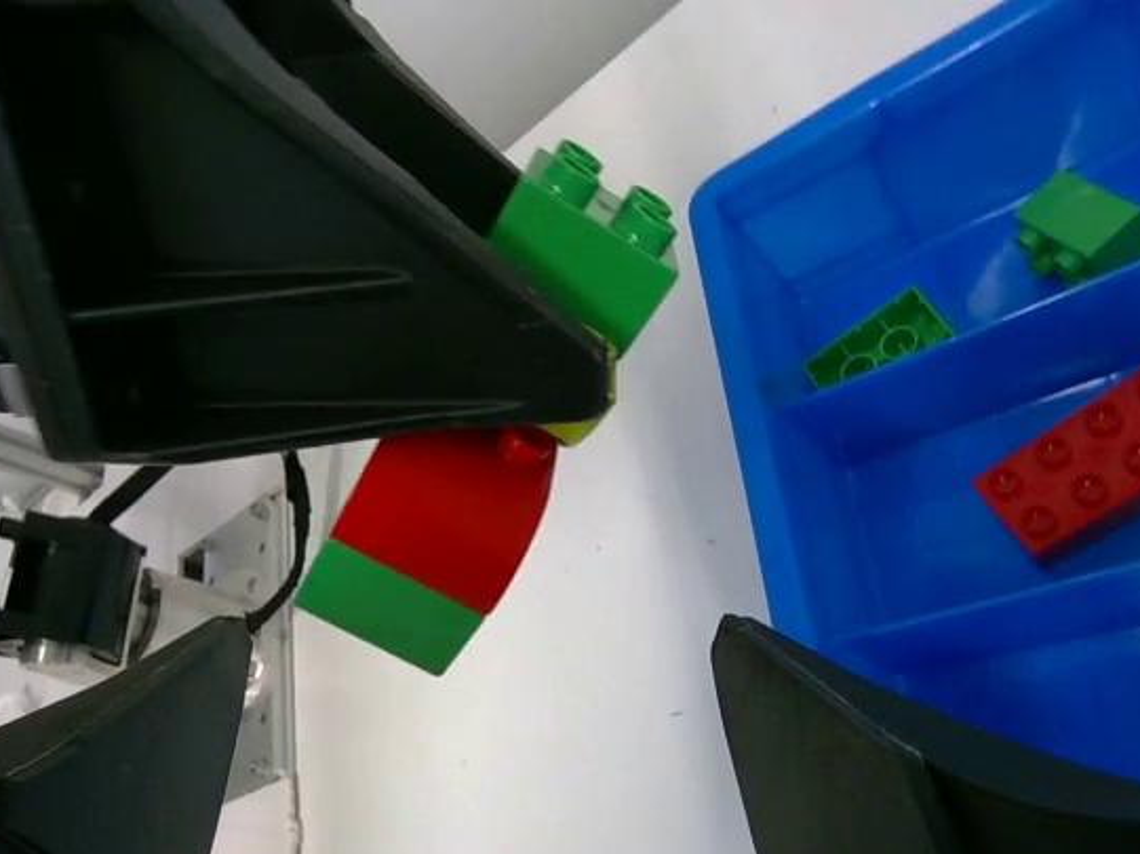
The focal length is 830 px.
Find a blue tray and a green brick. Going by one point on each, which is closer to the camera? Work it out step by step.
Blue tray: at (894, 188), depth ≈ 30.0 cm
Green brick: at (380, 606), depth ≈ 14.7 cm
Compare the depths: 14.7 < 30.0
Closer: green brick
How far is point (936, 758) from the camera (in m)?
0.083
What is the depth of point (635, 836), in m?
0.334
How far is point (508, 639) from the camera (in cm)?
41.0
